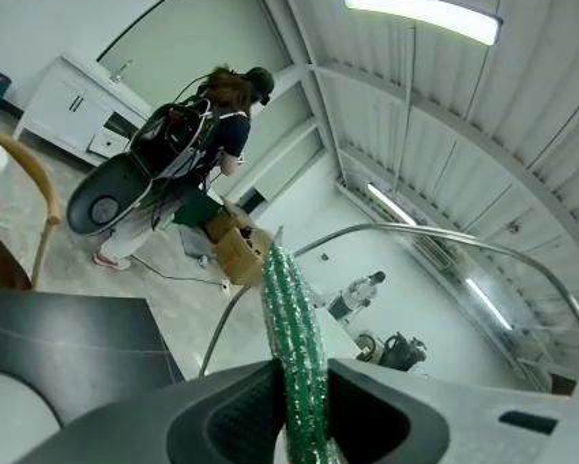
[request] What's the distance from my viewpoint to the spot at (x=136, y=307)?
[reply] It's roughly 1.0 ft from the lens.
[request] What's the camera's distance to the spot at (x=203, y=299)?
[reply] 5.5 ft.
[request] Let me know the depth of the spot at (x=245, y=253).
[reply] Approximately 8.0 ft.
[request] how far past the spot at (x=357, y=351) is the spot at (x=195, y=89), depth-wise
[reply] Roughly 1.1 ft.
[request] Am I right that the spot at (x=474, y=165) is closer to the camera than the spot at (x=391, y=299), or not? Answer yes or no.
[reply] yes
